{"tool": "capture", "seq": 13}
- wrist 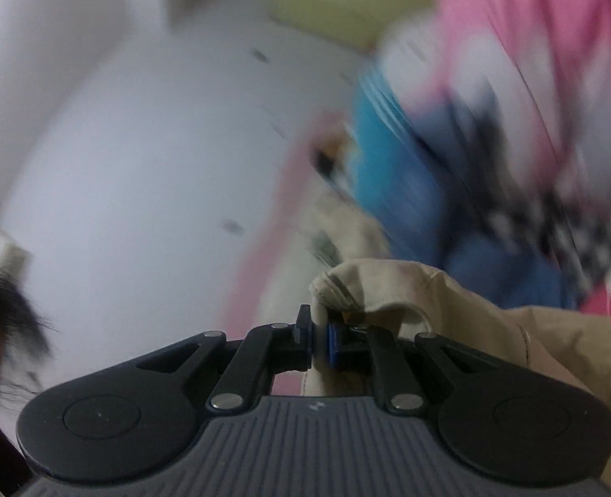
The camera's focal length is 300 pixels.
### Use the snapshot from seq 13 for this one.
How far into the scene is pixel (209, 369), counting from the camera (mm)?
76 millimeters

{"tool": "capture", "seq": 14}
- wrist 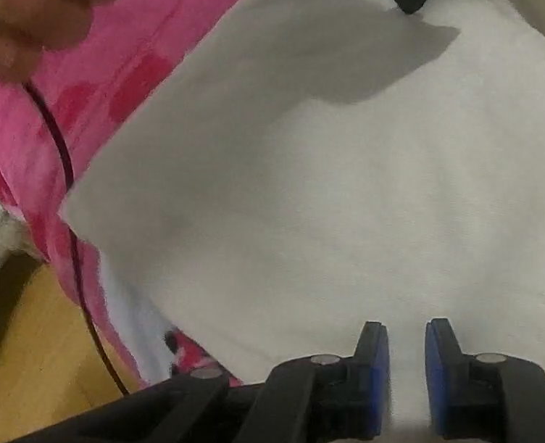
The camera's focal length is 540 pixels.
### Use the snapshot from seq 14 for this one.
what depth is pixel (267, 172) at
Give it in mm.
205 millimeters

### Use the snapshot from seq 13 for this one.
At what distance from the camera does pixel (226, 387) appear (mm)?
64 millimeters

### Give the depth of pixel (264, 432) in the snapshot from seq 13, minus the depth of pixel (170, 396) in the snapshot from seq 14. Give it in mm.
-36 millimeters

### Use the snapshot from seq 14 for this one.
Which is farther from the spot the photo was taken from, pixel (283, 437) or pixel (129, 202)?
Pixel (129, 202)

